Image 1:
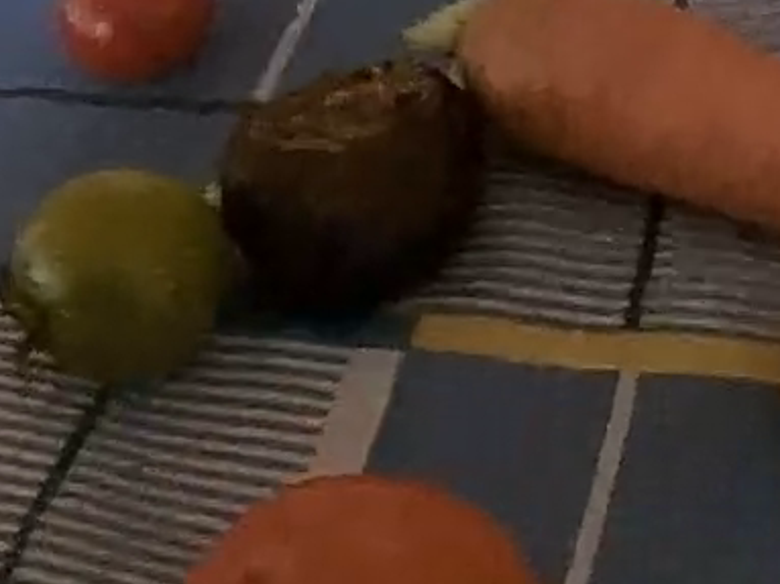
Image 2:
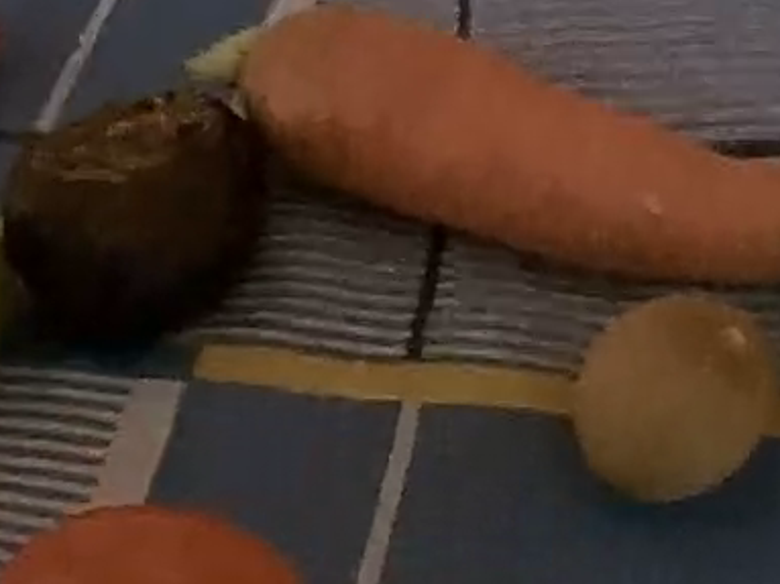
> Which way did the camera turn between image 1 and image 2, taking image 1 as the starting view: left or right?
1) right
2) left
1
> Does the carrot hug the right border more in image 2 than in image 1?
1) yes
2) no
2
